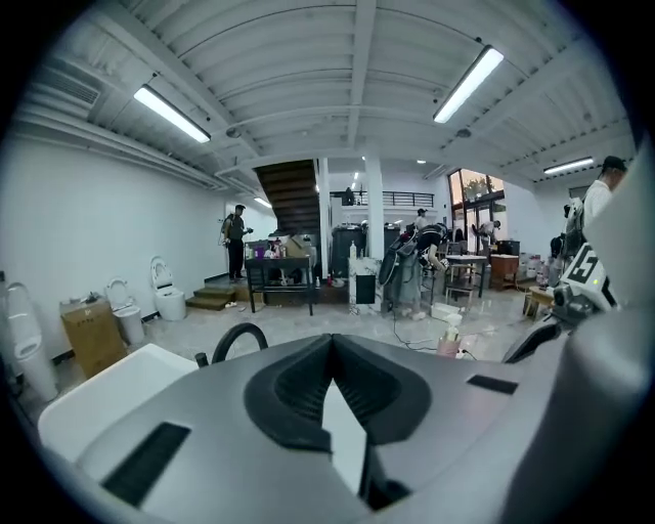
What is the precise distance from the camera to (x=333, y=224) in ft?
12.354

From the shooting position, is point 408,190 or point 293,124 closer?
point 293,124

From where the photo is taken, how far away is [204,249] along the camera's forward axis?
288.9cm

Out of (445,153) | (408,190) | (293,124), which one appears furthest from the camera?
(408,190)

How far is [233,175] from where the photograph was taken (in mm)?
2837

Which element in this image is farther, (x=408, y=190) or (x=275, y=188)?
(x=408, y=190)

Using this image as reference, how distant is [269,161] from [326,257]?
2048mm

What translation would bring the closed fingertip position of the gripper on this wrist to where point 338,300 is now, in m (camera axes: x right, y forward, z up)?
(0.153, 2.433, -0.610)

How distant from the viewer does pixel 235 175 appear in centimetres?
288.3

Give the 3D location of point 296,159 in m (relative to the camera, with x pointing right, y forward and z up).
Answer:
(-0.577, 2.421, 1.820)

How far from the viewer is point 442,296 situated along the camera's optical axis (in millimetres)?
2482

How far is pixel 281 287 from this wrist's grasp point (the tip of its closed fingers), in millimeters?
2408

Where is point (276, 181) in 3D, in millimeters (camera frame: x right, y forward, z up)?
(-1163, 3137, 1787)

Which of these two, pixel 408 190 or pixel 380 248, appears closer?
pixel 380 248

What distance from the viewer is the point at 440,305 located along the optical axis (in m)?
1.860

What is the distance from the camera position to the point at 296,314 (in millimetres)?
2167

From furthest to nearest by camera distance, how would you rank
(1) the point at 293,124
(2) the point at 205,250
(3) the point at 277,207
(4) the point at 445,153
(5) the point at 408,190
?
(5) the point at 408,190 → (3) the point at 277,207 → (2) the point at 205,250 → (4) the point at 445,153 → (1) the point at 293,124

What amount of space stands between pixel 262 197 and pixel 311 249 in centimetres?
263.6

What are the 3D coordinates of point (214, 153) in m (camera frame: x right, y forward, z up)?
(-2.010, 2.003, 1.907)

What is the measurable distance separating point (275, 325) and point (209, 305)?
141.8cm

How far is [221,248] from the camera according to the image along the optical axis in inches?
137.61

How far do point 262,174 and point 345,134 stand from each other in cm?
187.9

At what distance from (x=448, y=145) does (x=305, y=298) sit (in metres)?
3.824

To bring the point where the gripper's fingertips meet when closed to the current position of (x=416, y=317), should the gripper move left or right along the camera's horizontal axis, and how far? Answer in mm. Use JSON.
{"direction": "right", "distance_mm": 1145}

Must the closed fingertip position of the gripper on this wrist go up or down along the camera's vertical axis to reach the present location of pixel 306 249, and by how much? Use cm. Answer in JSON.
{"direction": "up", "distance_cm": 25.7}

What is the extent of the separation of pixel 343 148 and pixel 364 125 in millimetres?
511

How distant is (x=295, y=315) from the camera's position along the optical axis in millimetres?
2130
